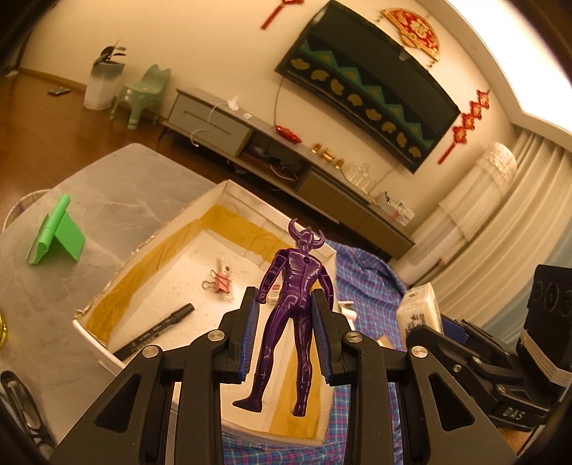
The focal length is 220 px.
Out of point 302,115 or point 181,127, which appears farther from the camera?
point 302,115

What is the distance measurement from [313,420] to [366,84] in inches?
71.42

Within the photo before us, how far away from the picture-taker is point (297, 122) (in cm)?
159.5

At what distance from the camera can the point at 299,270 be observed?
12.5 cm

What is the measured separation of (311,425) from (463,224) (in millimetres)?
2057

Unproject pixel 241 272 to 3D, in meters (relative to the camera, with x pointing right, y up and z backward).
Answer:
(-0.075, -0.063, -0.389)

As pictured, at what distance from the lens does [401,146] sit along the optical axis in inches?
59.73

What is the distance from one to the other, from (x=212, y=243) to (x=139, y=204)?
168 mm

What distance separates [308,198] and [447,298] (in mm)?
1645

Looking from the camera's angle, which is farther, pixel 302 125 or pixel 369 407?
pixel 302 125

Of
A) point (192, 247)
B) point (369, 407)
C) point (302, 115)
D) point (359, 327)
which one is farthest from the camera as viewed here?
point (302, 115)

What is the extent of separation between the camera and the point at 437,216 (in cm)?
166.9

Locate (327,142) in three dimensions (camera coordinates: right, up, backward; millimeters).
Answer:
(370, 778, -1678)

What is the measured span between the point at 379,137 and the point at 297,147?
2.221 ft

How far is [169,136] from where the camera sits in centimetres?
154.3

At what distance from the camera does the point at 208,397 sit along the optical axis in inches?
1.92

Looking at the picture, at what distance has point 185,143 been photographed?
159.2cm

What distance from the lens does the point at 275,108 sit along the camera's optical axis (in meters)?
1.53

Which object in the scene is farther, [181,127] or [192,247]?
[181,127]

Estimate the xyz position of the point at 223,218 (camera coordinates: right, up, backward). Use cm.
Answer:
(-10.5, 3.4, -38.3)

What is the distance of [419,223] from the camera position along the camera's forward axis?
2.02 meters

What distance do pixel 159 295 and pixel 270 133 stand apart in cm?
138.7

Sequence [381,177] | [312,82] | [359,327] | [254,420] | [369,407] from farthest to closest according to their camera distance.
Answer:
[381,177]
[312,82]
[359,327]
[254,420]
[369,407]
